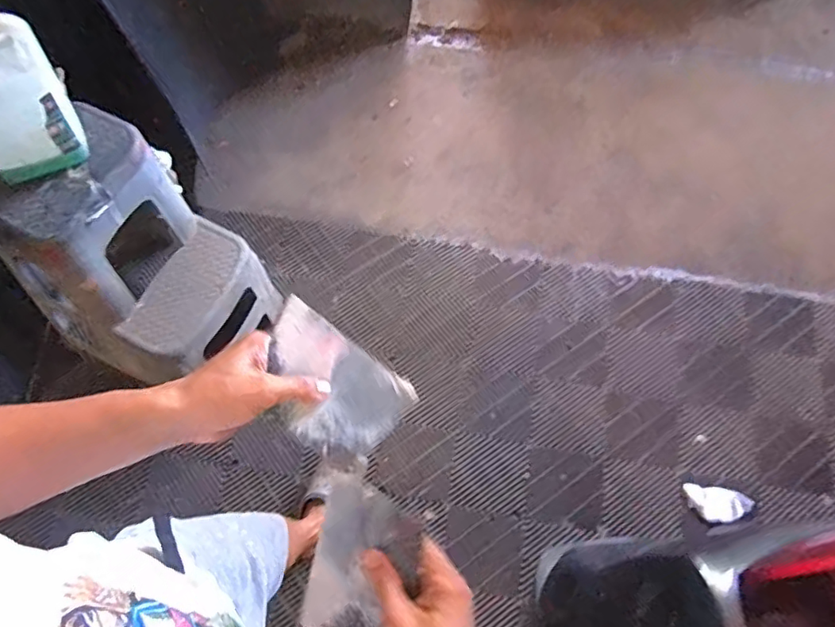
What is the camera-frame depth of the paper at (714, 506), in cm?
154.8
